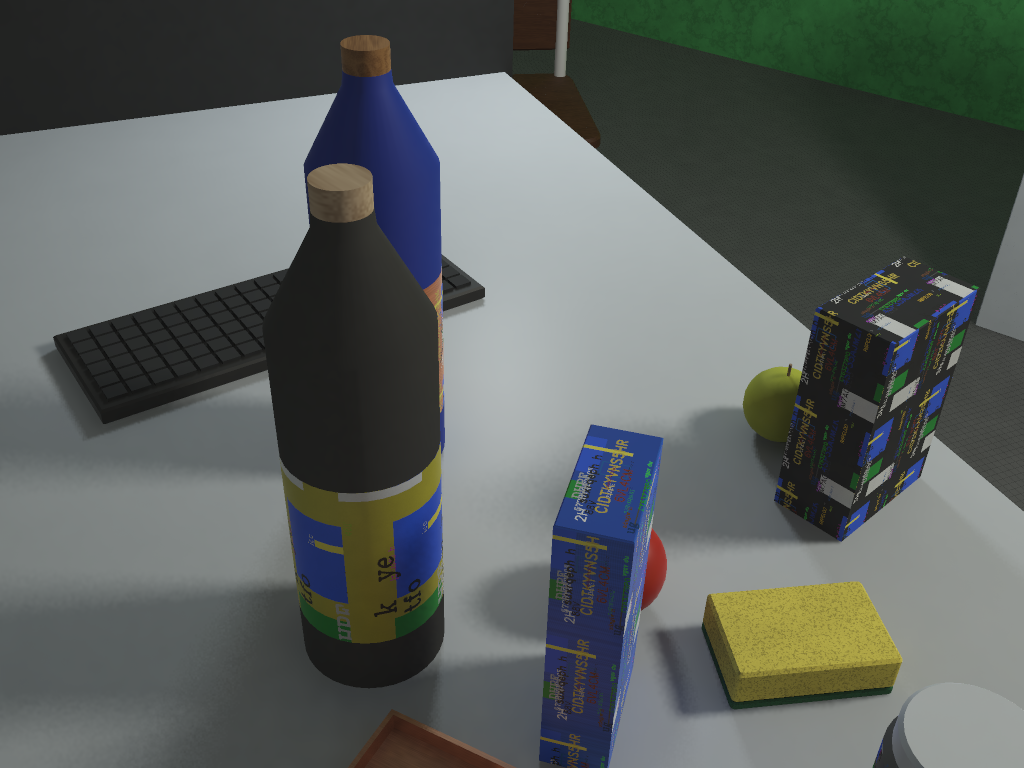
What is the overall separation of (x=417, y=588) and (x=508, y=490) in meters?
0.190

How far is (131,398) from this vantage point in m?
0.851

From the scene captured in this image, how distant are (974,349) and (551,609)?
7.416 ft

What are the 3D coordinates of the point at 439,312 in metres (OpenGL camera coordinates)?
(-0.051, 0.050, -0.753)

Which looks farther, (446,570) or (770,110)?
(770,110)

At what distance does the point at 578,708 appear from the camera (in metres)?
0.570

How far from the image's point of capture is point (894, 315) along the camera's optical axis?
2.252 feet

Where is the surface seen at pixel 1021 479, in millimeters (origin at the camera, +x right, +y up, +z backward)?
(1013, -190, -2138)

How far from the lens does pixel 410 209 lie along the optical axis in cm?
68.1

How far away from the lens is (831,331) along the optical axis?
690mm

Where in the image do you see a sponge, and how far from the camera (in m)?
[799,645], 0.638 m

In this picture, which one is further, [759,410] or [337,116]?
[759,410]

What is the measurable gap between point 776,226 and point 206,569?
8.322ft

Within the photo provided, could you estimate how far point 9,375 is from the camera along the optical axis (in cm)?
89.6

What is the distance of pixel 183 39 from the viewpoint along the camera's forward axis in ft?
4.326

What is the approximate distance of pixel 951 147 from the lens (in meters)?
3.488

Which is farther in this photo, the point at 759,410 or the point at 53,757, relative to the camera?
the point at 759,410

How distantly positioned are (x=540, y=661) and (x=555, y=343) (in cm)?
35.7
